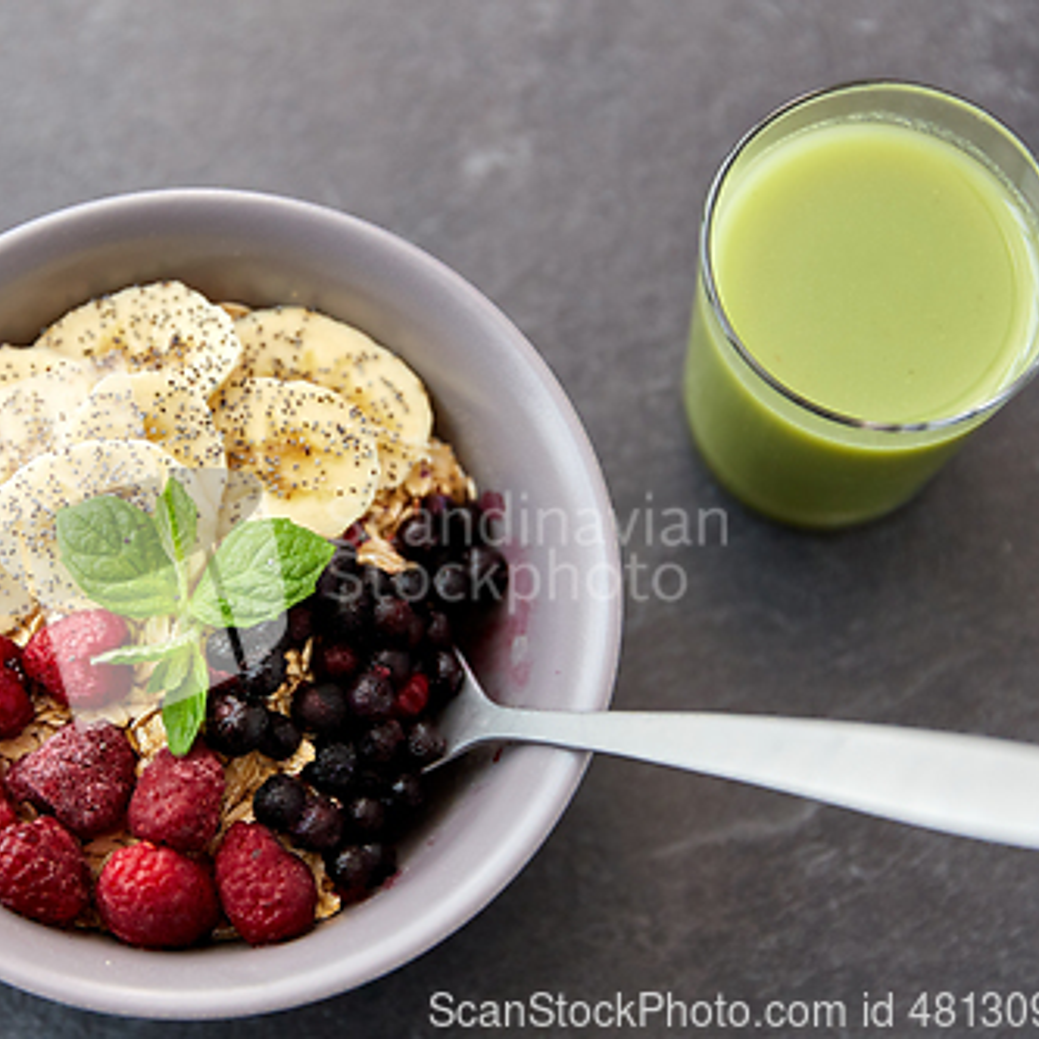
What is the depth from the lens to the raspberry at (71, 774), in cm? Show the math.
Edge pixels: (6, 779), (136, 779)
True size across the view: about 2.3 cm
Apparent size = 136 - 6 = 130 px
Focal length: about 2090 px
Depth = focal length * true size / apparent size = 2090 * 2.3 / 130 = 37.0 cm
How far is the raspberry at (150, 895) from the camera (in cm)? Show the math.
Edge pixels: (95, 895), (216, 895)
True size across the view: about 2.1 cm
Apparent size = 216 - 95 = 121 px
Depth = focal length * true size / apparent size = 2090 * 2.1 / 121 = 36.3 cm
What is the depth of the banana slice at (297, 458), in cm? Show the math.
Edge pixels: (226, 455), (379, 455)
True size across the view: about 2.9 cm
Apparent size = 379 - 226 = 153 px
Depth = focal length * true size / apparent size = 2090 * 2.9 / 153 = 39.6 cm
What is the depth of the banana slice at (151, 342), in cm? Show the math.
Edge pixels: (68, 313), (238, 365)
True size across the view: about 3.4 cm
Apparent size = sqrt((238 - 68)^2 + (365 - 313)^2) = 178 px
Depth = focal length * true size / apparent size = 2090 * 3.4 / 178 = 39.9 cm
